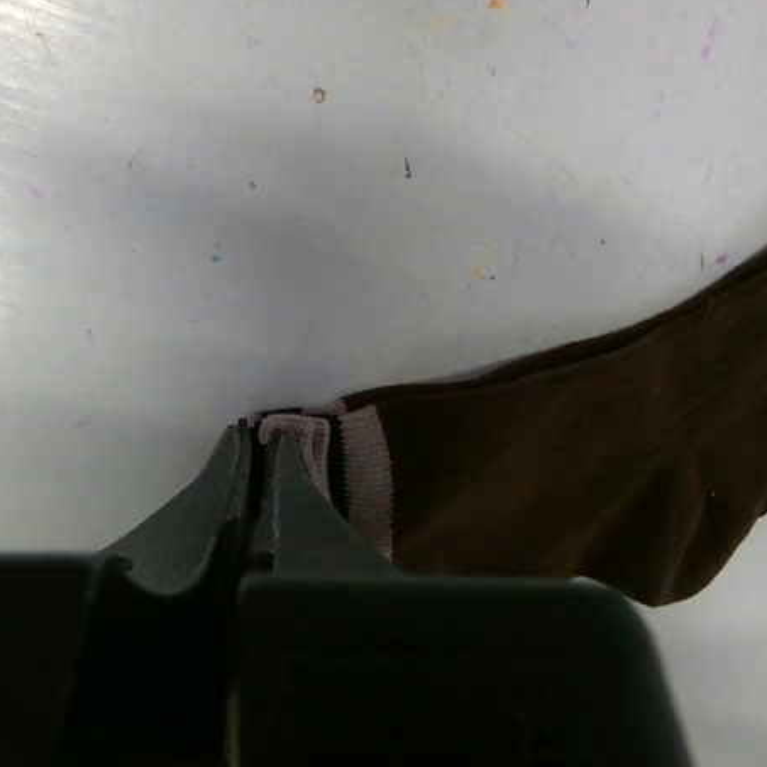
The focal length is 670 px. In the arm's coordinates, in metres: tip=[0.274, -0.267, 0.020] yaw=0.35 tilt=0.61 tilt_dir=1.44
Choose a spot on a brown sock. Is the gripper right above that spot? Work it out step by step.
Brown sock: pixel (620, 457)
Spot straight below the gripper: (252, 421)
Error right in the image ≈ 0.107 m
Error up in the image ≈ -0.021 m
Image right, in the arm's axes = (cos(yaw), sin(yaw)) = (cos(0.35), sin(0.35)) = (0.939, 0.343)
Image up, in the arm's axes = (-sin(yaw), cos(yaw)) = (-0.343, 0.939)
Move = error right × image right + error up × image up = 0.107 × (0.939, 0.343) + (-0.021) × (-0.343, 0.939) = (0.108, 0.017) m
Goal = tip + move = (0.274, -0.267) + (0.108, 0.017) = (0.382, -0.250) m
Distance to move = √(0.108² + 0.017²) = 0.109 m
Lined up (within 0.02 m)? 0.109 ≥ 0.02, so no
